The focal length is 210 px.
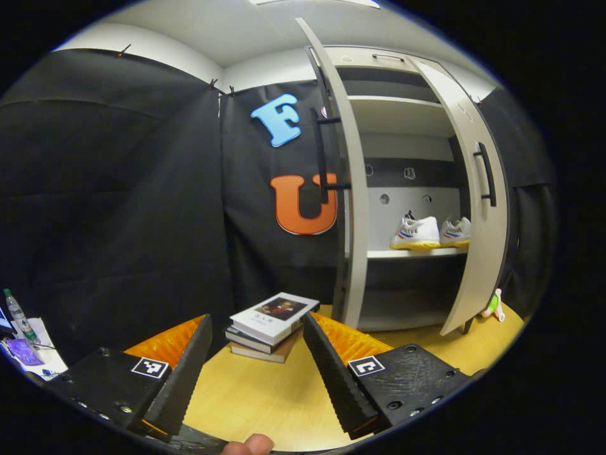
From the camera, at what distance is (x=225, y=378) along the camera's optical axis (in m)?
0.33

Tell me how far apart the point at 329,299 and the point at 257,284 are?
1.108ft

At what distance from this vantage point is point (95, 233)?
0.35 meters

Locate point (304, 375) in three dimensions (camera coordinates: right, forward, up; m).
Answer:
(0.028, 0.365, -0.400)

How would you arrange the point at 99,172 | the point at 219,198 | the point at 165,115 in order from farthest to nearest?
1. the point at 219,198
2. the point at 165,115
3. the point at 99,172

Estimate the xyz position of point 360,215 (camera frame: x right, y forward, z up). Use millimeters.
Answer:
(55, 187, 13)

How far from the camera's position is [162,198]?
563 mm

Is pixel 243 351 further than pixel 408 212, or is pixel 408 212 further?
pixel 408 212

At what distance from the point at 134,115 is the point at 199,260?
0.69 metres

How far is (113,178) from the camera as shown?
39.1cm

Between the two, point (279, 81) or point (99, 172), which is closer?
point (99, 172)

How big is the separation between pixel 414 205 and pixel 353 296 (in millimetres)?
575

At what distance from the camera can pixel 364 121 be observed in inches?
20.97

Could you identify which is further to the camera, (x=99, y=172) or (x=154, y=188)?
(x=154, y=188)

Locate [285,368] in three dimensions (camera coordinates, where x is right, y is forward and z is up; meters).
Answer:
(-0.021, 0.389, -0.400)

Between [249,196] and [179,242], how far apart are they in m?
0.36

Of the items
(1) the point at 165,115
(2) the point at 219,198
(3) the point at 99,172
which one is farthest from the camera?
(2) the point at 219,198

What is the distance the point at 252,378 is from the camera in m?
0.34

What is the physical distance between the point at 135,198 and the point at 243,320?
546 mm

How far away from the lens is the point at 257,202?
82.4cm

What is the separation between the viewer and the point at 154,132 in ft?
1.63

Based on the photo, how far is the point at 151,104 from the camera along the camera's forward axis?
445 millimetres

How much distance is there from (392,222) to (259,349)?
1.989 ft
